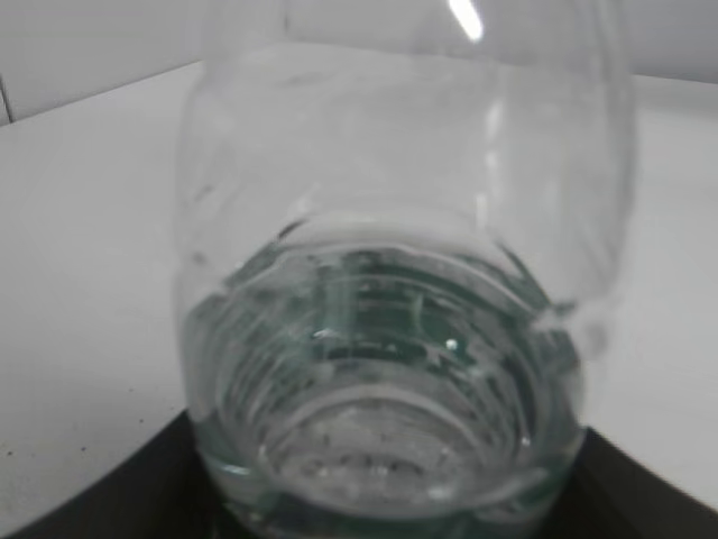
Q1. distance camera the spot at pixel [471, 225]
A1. The spot at pixel [471, 225] sits about 300 millimeters away.

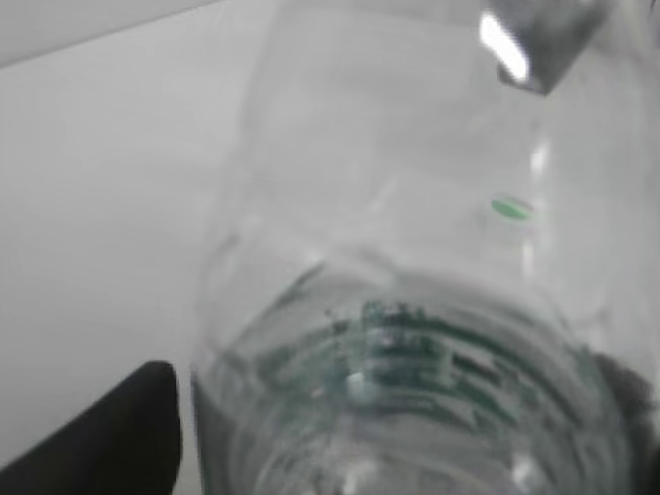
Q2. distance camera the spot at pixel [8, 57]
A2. The spot at pixel [8, 57] sits about 444 millimeters away.

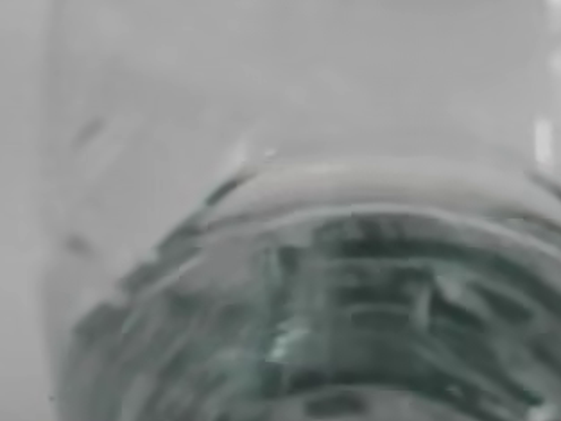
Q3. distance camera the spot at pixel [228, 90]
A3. The spot at pixel [228, 90] sits about 342 millimeters away.

